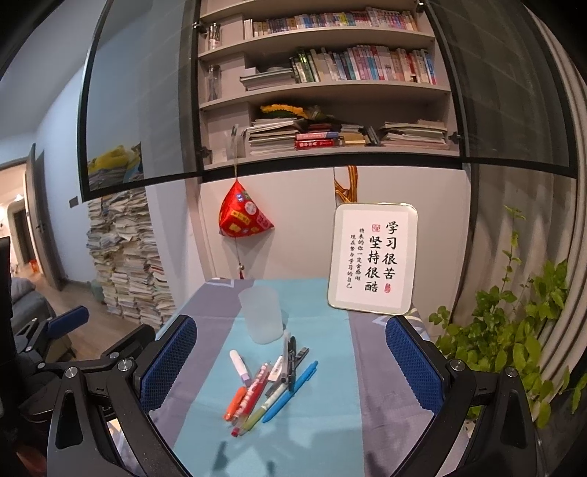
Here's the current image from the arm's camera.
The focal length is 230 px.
[request] If the photo were cut along a vertical line running between the white framed calligraphy sign and the lilac cap at <245, 378>, which piece would hold the lilac cap at <245, 378>, the right or left one?
[reply] left
[request] Is the statement that the white framed calligraphy sign outsizes the frosted plastic cup in real life untrue?
[reply] no
[request] Pulled directly away from the camera, would the white framed calligraphy sign lead the way ahead of the lilac cap at <245, 378>?
[reply] yes
[request] If an opening were sized for the frosted plastic cup but the white framed calligraphy sign needed to pass through, would it be too wide or too narrow?
[reply] too narrow
[request] Scanning the image left to right, which of the lilac cap at <245, 378> or the white framed calligraphy sign would the arm reach last?
[reply] the white framed calligraphy sign
[request] If the gripper traveled in a straight line from the camera to each object, which trip would be longer, the lilac cap at <245, 378> or the white framed calligraphy sign?
[reply] the white framed calligraphy sign
